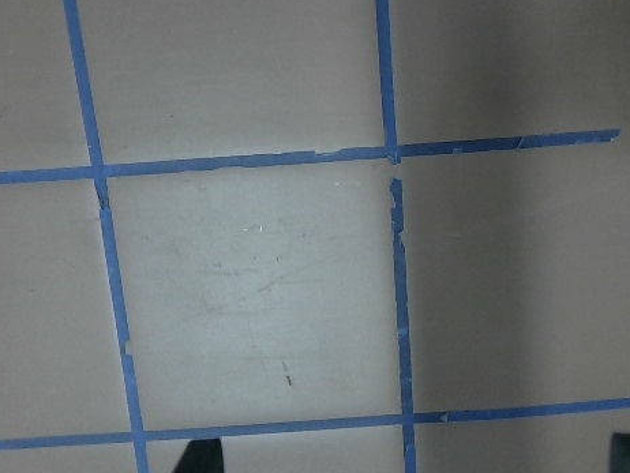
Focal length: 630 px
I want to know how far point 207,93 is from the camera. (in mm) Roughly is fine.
506
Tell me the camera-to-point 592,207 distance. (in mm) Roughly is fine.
507
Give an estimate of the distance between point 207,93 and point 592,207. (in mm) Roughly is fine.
327
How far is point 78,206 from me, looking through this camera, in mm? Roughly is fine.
535
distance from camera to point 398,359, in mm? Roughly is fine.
550
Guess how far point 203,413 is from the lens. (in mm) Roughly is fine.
574
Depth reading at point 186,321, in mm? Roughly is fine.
554
